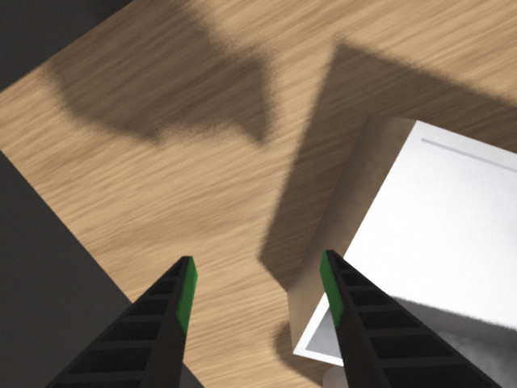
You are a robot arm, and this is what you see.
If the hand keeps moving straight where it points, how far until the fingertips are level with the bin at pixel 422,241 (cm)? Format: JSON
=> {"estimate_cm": 5}
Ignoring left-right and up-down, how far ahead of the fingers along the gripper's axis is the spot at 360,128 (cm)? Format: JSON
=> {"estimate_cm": 8}
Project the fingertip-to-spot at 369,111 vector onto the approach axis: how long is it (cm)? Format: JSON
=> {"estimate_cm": 8}
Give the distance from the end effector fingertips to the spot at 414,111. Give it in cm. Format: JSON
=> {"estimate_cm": 14}
